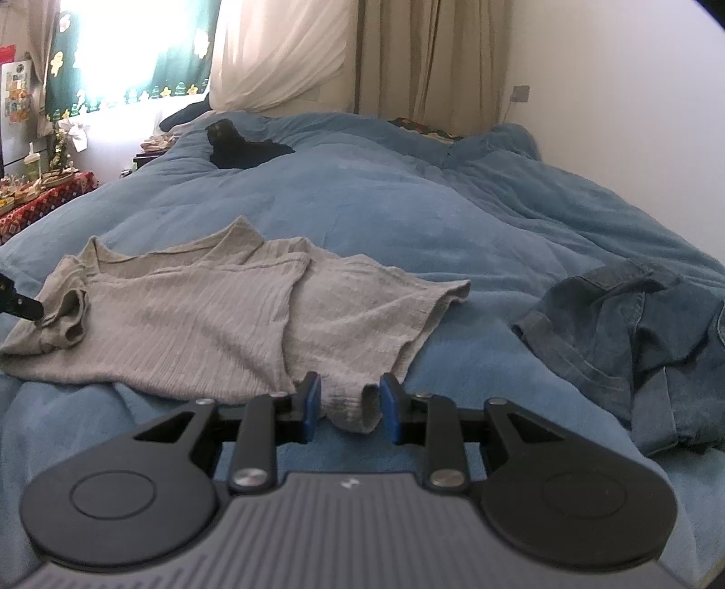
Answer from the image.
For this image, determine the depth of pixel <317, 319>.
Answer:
The depth is 274 mm.
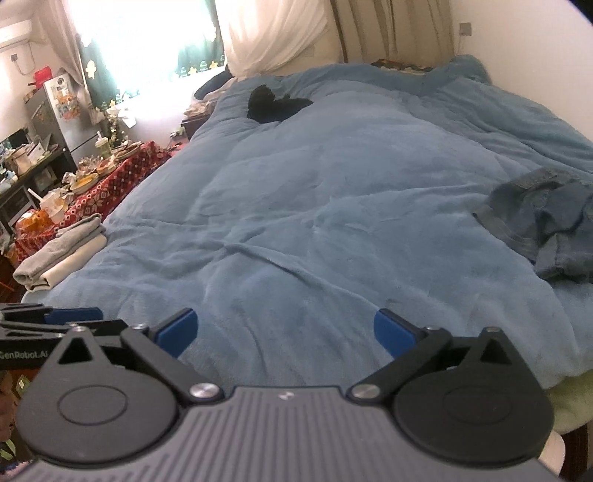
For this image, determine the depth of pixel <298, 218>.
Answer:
The depth is 611 mm.
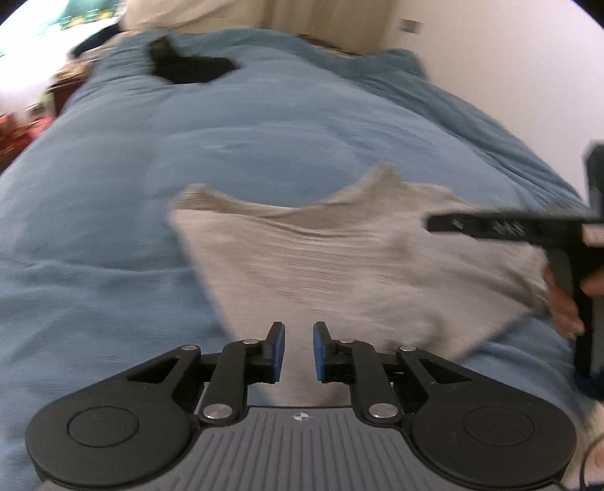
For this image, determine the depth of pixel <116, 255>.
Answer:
The depth is 248 mm.
